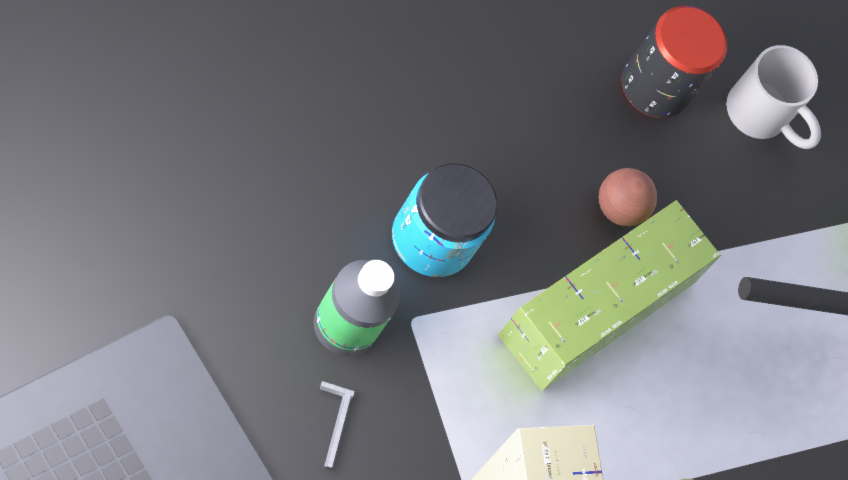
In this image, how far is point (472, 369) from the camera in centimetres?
243.3

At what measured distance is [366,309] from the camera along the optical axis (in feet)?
7.612

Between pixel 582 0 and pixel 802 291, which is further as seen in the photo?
pixel 582 0

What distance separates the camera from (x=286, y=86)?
2.498 m

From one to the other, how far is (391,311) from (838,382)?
483 mm

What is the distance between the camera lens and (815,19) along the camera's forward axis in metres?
2.688

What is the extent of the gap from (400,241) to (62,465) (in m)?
0.390

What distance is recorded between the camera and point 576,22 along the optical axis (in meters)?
2.611

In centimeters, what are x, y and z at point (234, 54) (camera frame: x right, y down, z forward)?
(-18.3, -17.9, 249.7)

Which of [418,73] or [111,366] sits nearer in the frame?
[111,366]

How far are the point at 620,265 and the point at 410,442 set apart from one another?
0.260 meters

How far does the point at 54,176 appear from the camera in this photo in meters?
2.399

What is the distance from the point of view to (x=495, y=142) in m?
2.534

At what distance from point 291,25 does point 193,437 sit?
444 millimetres

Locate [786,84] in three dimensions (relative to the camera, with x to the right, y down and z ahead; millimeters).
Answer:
(368, -158, 2619)

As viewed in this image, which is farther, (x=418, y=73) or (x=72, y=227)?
(x=418, y=73)

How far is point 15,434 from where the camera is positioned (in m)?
2.281
